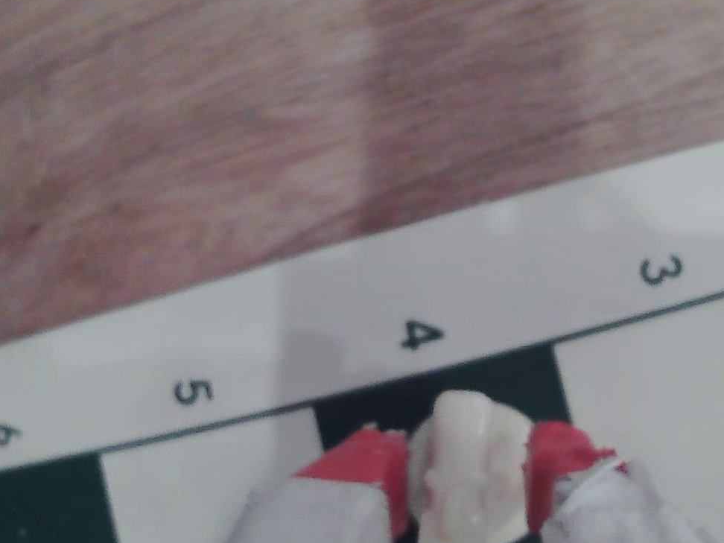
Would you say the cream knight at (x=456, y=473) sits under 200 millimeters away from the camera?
yep

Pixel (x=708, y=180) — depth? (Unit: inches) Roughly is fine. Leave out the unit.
5

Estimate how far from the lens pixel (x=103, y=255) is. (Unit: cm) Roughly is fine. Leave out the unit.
15

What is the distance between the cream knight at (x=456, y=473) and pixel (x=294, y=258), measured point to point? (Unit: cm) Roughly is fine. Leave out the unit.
5

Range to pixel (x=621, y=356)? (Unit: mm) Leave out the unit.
132

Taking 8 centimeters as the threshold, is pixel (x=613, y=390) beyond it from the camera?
yep

